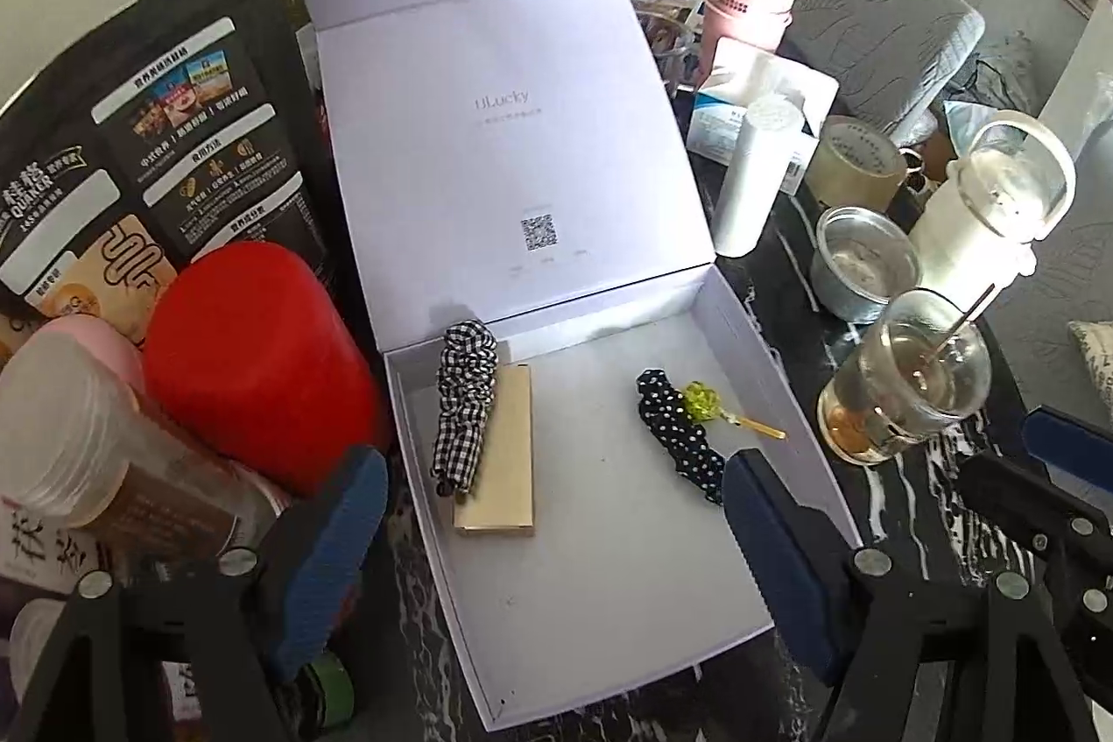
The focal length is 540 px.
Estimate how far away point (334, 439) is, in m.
0.261
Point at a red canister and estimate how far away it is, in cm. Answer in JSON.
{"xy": [252, 357], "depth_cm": 20.5}
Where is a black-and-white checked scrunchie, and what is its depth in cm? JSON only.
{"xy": [471, 349], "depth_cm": 29.4}
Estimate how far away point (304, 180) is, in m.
0.297
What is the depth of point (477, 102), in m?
0.322
